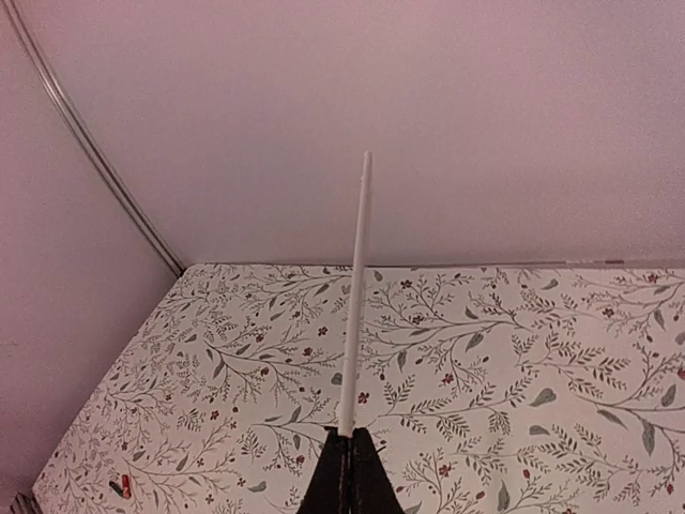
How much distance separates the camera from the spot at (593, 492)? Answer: I'd say 0.236 m.
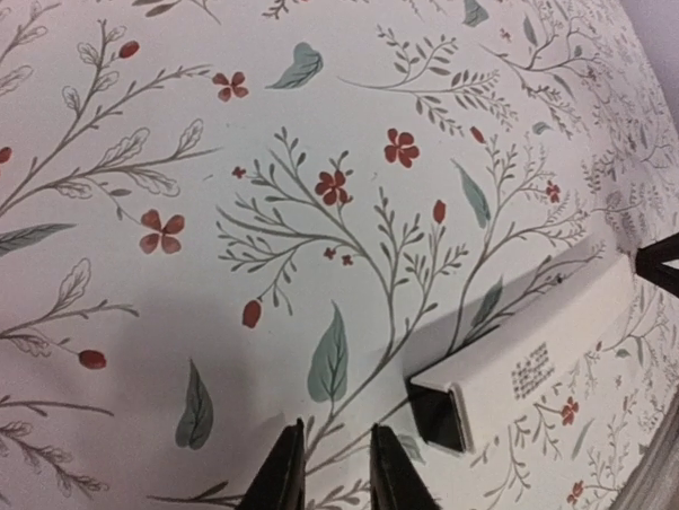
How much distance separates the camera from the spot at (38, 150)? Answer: I'd say 0.088 m.
